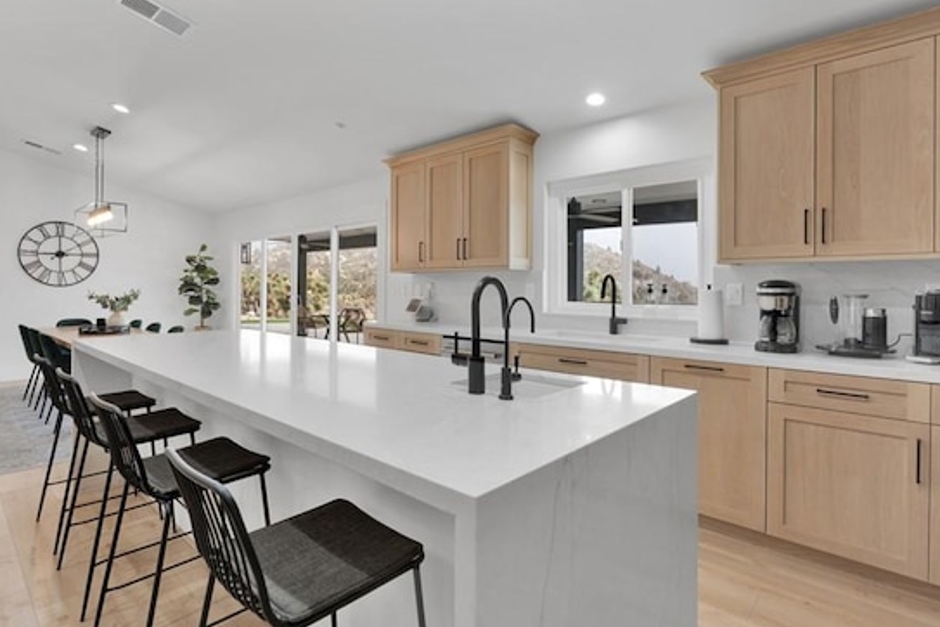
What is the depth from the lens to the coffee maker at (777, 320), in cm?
264.6
